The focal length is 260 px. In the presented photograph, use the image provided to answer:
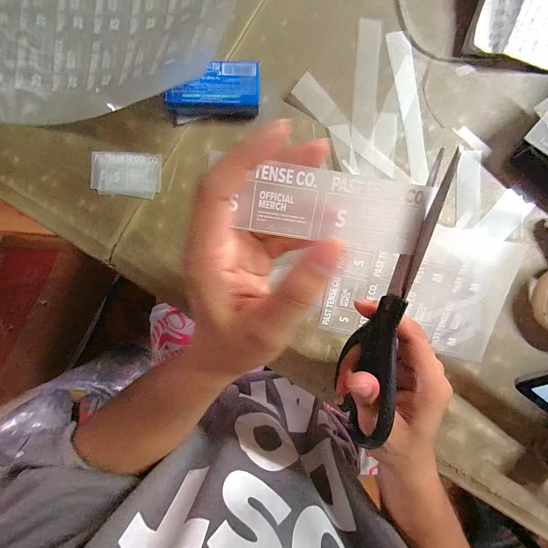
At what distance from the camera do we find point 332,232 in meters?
0.148

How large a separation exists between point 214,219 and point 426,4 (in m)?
0.332

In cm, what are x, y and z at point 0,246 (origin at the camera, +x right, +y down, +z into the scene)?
(-53.6, -5.4, 50.9)

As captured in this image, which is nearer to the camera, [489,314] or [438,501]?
[438,501]

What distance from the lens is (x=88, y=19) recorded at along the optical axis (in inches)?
10.24

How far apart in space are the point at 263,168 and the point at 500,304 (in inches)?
10.98

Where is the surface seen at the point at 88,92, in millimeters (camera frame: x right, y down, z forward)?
(-181, -177, 254)

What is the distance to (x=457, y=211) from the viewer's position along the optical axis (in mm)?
272

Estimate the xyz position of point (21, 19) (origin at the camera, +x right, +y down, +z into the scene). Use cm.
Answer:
(-25.6, -25.8, 26.4)

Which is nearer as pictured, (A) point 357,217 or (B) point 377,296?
(A) point 357,217

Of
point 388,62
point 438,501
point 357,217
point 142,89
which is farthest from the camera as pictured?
point 388,62

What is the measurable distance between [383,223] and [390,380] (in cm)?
9.5

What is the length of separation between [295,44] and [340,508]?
46.9cm

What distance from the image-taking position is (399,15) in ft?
0.849

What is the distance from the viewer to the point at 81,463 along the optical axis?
0.210 meters

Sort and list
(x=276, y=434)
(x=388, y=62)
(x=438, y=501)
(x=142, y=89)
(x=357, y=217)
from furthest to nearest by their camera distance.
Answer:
1. (x=276, y=434)
2. (x=388, y=62)
3. (x=142, y=89)
4. (x=438, y=501)
5. (x=357, y=217)

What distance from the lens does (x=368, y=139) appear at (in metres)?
0.264

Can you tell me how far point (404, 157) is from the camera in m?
0.266

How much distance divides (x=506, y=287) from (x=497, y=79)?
8.29 inches

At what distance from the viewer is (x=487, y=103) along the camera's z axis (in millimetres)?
266

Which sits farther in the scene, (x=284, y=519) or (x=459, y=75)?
(x=459, y=75)

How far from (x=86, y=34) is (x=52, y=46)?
1.45 inches

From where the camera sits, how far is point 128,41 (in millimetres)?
257
